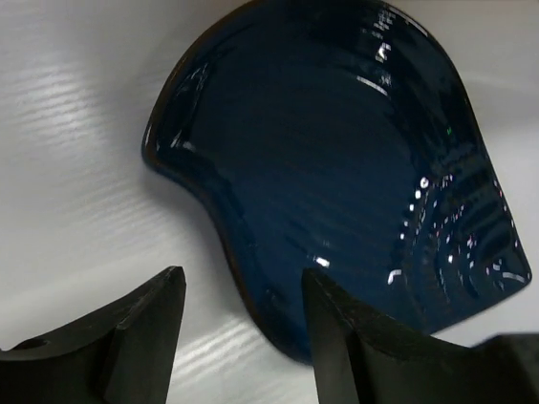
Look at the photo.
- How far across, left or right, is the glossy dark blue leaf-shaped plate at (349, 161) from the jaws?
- Right by 5.2 cm.
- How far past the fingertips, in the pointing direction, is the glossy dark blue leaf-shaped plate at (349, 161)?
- 6.2 cm.
